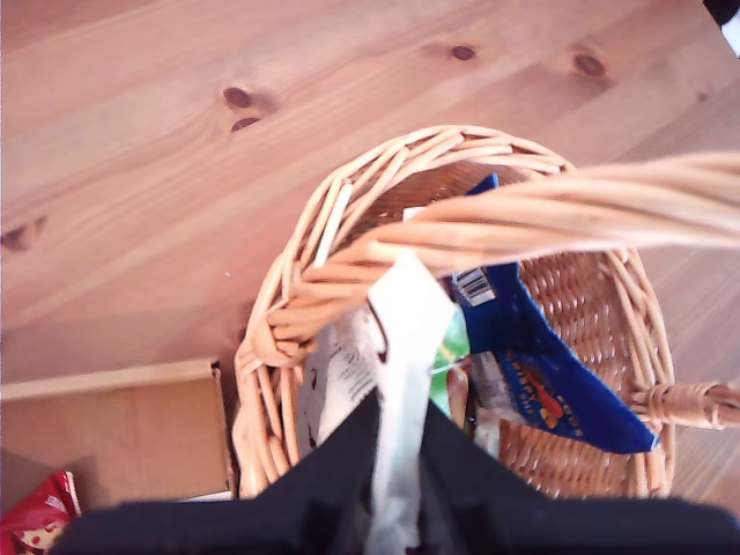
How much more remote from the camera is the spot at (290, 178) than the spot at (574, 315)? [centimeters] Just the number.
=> 6.3
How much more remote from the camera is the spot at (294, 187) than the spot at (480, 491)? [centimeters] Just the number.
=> 24.1
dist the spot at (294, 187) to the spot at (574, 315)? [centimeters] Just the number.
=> 17.7
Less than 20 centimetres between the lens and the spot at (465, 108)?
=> Nope.
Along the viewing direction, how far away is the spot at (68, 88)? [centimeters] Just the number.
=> 29.5
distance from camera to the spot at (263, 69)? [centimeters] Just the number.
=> 33.1
